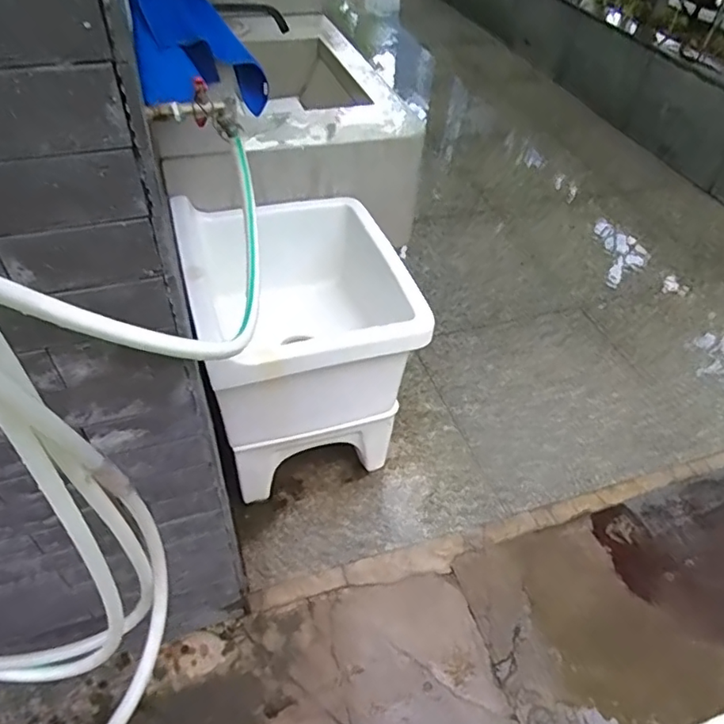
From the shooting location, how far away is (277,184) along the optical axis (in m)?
1.213

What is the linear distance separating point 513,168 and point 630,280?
769 mm

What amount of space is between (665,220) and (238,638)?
2.110 m

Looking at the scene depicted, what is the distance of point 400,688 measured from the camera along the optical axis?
3.475 ft

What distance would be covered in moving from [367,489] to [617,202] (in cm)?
168.9

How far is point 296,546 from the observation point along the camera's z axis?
122.5 cm

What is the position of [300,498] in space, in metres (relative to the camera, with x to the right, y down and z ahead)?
(-0.139, 0.309, 1.300)

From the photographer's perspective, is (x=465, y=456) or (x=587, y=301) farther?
(x=587, y=301)

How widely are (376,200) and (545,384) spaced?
0.677m

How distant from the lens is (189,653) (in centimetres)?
107.7

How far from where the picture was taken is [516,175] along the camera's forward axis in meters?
2.388

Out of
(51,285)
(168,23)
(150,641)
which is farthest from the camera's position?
(168,23)

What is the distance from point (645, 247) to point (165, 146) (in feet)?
5.643

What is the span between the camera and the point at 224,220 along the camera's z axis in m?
1.233

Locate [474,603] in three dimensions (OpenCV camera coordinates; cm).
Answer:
(22.9, 49.3, 117.0)

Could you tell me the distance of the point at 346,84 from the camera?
1734 millimetres

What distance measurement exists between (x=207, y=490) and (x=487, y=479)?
77.7 centimetres

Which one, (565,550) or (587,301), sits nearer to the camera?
(565,550)

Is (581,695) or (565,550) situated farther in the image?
(565,550)

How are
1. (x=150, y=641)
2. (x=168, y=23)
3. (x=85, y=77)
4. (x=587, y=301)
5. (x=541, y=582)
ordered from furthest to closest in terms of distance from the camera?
(x=587, y=301), (x=541, y=582), (x=168, y=23), (x=150, y=641), (x=85, y=77)

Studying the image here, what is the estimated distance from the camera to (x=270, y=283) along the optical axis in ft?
4.230

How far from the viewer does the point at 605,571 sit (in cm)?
125.5

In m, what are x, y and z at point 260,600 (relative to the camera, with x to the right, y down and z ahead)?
(-0.203, 0.477, 1.147)
